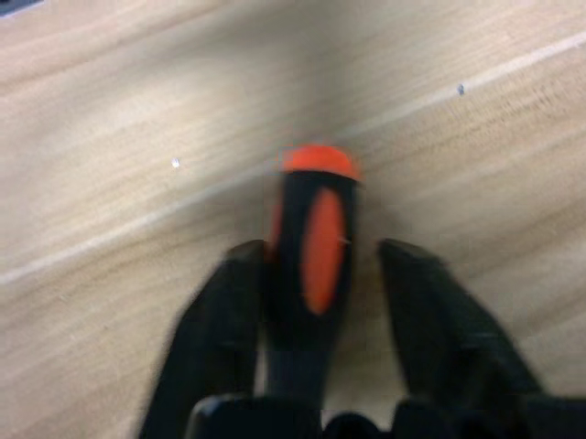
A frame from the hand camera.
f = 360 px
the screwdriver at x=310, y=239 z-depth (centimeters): 9.8
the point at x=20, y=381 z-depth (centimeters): 11.8
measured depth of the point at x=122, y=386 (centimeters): 11.5
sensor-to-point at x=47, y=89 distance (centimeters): 14.1
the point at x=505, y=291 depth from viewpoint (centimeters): 10.9
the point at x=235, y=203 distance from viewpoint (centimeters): 12.5
